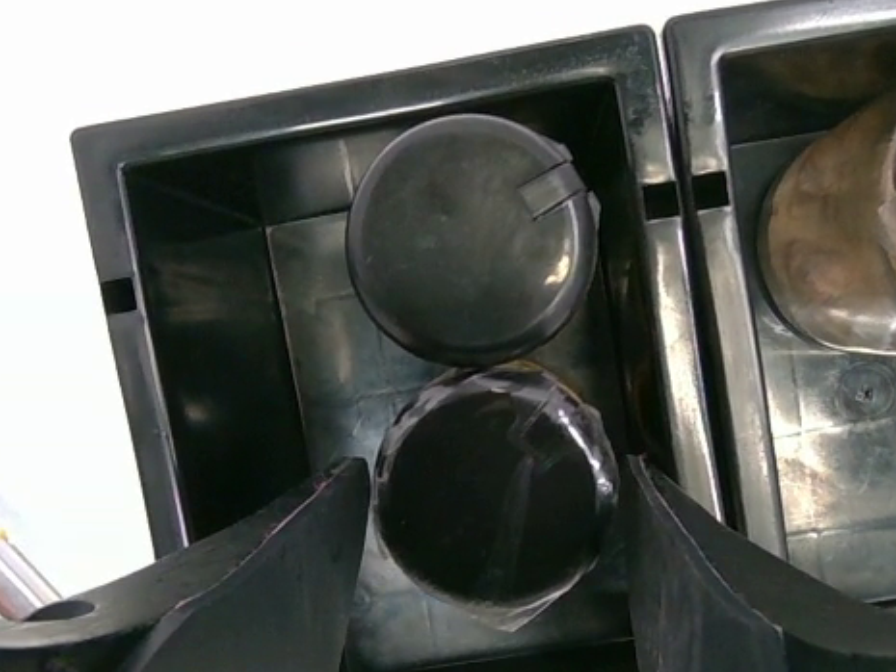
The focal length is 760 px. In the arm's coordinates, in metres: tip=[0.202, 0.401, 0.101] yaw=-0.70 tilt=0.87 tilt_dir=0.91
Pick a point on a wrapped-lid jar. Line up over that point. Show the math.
Wrapped-lid jar: at (492, 472)
Where the gripper would land: (492, 480)
Offset right in the image ~ 0.003 m
Offset up in the image ~ 0.005 m
Image right, in the arm's axes = (cos(yaw), sin(yaw)) = (cos(-0.70), sin(-0.70)) = (0.765, -0.644)
Image up, in the arm's axes = (-sin(yaw), cos(yaw)) = (0.644, 0.765)
Move = offset right * image right + offset up * image up = 0.003 * (0.765, -0.644) + 0.005 * (0.644, 0.765) = (0.006, 0.002) m
Target = tip + move = (0.202, 0.401) + (0.006, 0.002) = (0.208, 0.403) m
Distance to move = sqrt(0.006**2 + 0.002**2) = 0.006 m
Lined up before moving (within 0.02 m)? 0.006 < 0.02, so yes
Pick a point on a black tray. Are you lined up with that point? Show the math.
Black tray: at (370, 85)
Where the gripper would land: (492, 480)
Offset right in the image ~ -0.026 m
Offset up in the image ~ 0.079 m
Image right, in the arm's axes = (cos(yaw), sin(yaw)) = (cos(-0.70), sin(-0.70)) = (0.765, -0.644)
Image up, in the arm's axes = (-sin(yaw), cos(yaw)) = (0.644, 0.765)
Move = offset right * image right + offset up * image up = -0.026 * (0.765, -0.644) + 0.079 * (0.644, 0.765) = (0.031, 0.077) m
Target = tip + move = (0.202, 0.401) + (0.031, 0.077) = (0.233, 0.478) m
Distance to move = sqrt(0.031**2 + 0.077**2) = 0.083 m
Lined up (within 0.02 m)? 0.083 >= 0.02, so no
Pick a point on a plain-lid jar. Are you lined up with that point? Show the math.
Plain-lid jar: at (471, 232)
Where the gripper would land: (492, 480)
Offset right in the image ~ -0.001 m
Offset up in the image ~ 0.043 m
Image right, in the arm's axes = (cos(yaw), sin(yaw)) = (cos(-0.70), sin(-0.70)) = (0.765, -0.644)
Image up, in the arm's axes = (-sin(yaw), cos(yaw)) = (0.644, 0.765)
Move = offset right * image right + offset up * image up = -0.001 * (0.765, -0.644) + 0.043 * (0.644, 0.765) = (0.027, 0.034) m
Target = tip + move = (0.202, 0.401) + (0.027, 0.034) = (0.229, 0.435) m
Distance to move = sqrt(0.027**2 + 0.034**2) = 0.043 m
Lined up (within 0.02 m)? 0.043 >= 0.02, so no
